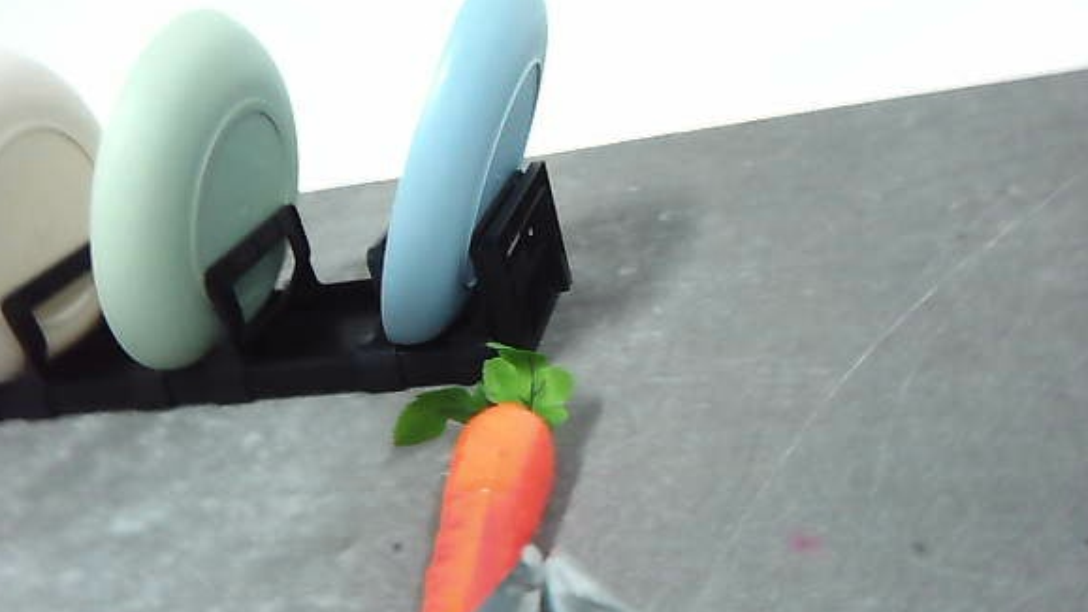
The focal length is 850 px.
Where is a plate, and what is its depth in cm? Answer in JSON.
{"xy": [198, 151], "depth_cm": 41.1}
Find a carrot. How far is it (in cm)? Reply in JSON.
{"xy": [503, 462], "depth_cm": 32.3}
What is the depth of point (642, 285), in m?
0.50
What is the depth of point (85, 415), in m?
0.51
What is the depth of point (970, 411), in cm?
33.7
